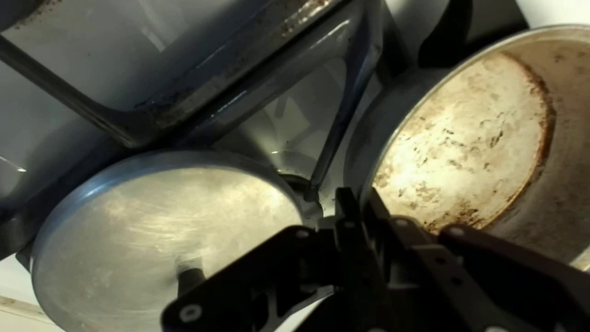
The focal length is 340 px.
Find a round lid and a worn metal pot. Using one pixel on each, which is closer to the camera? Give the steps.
Round lid: at (161, 226), depth ≈ 17.9 cm
Worn metal pot: at (479, 139), depth ≈ 21.8 cm
Depths: 17.9 < 21.8
Closer: round lid
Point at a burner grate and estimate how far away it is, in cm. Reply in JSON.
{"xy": [212, 83], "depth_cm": 16.6}
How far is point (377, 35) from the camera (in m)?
0.156
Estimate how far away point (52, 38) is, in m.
0.160
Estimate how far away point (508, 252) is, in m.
0.108
